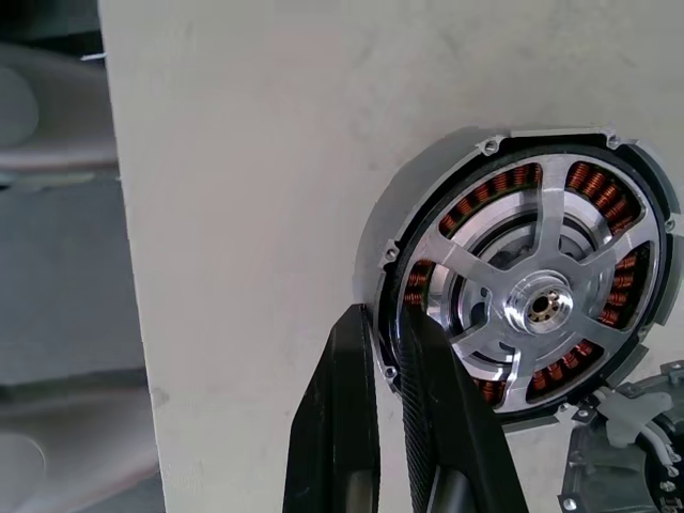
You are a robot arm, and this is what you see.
Tell me which of the lid @ (626, 466) and the point at (269, 367) sits nearer to the lens. Answer: the lid @ (626, 466)
How far does the lid @ (626, 466) sit from the point at (151, 66), in cm? No need to be exact. Write numbers in words. Answer: twenty centimetres
Where along the depth axis is the point at (276, 139), counting from the camera, in cm? No need to be exact. Write numbers in words. Answer: sixteen centimetres
What's the depth of the motor housing @ (524, 309) in this frame, in cm? No need to be exact. Write numbers in words. Answer: ten centimetres
From this vantage point, how far off is the point at (151, 66), in cm? No need to be exact. Write numbers in words. Answer: fifteen centimetres
How far into the scene is the point at (446, 482), counting from the camera, in cm? No need to be exact. Write numbers in words. Answer: six centimetres
Compared with the point at (242, 373), is the point at (584, 203) farther from the camera? Answer: no
